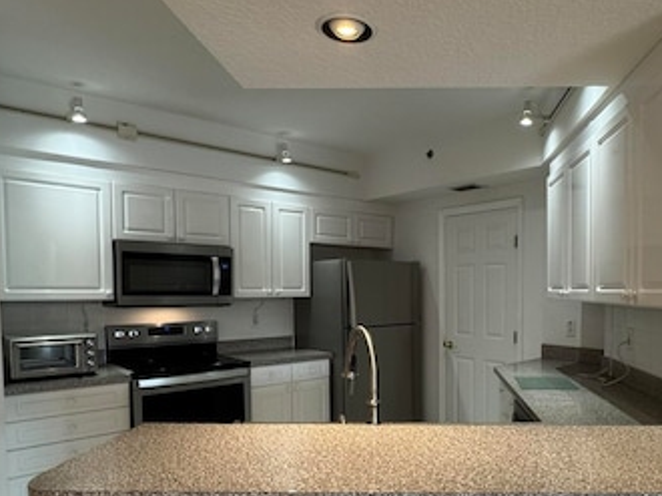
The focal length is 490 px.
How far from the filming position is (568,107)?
2.45 m

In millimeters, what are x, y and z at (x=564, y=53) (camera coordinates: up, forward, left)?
(606, 1514, -753)

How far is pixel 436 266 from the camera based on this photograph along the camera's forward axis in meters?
4.22

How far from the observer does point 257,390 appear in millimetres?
3552

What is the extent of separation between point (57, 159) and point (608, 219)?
10.1ft

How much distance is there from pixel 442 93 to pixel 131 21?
1.59 meters

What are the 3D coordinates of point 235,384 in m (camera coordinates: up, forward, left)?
(-0.96, 3.42, 0.60)

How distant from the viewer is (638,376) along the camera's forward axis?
2.11 meters

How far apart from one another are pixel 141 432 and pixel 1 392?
1520 millimetres

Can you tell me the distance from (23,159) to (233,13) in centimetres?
232

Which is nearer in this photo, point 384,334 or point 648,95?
point 648,95

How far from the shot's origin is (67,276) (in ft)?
10.7

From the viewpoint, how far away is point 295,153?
4218 millimetres

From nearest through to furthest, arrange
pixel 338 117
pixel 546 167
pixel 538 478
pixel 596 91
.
pixel 538 478, pixel 596 91, pixel 546 167, pixel 338 117

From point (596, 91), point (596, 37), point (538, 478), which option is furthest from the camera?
point (596, 91)

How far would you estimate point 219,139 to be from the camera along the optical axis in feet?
12.8

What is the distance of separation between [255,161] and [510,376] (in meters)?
2.51

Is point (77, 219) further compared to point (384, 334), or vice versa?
point (384, 334)

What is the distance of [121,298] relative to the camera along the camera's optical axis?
340cm

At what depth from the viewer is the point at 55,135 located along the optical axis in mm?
3328

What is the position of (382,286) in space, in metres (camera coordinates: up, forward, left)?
(-0.34, 4.02, -0.47)

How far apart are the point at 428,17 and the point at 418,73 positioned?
35cm

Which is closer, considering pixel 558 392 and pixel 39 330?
pixel 558 392
